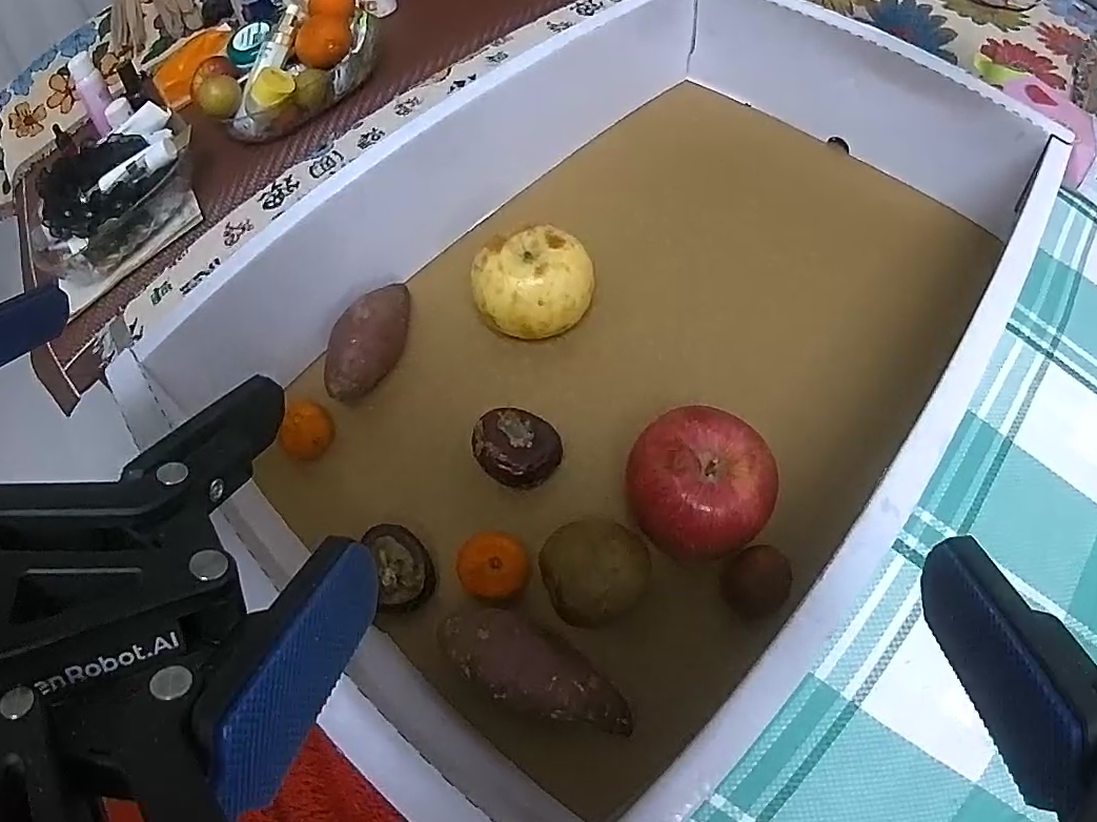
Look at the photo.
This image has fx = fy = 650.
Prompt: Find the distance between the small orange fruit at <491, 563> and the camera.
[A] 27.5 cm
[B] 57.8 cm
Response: A

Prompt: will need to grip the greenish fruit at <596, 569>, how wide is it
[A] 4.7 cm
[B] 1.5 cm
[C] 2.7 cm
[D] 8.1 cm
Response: A

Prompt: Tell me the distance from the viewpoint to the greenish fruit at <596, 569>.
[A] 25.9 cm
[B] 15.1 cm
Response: A

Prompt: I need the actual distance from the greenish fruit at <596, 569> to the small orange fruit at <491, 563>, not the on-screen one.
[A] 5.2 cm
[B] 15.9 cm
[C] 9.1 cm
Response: A

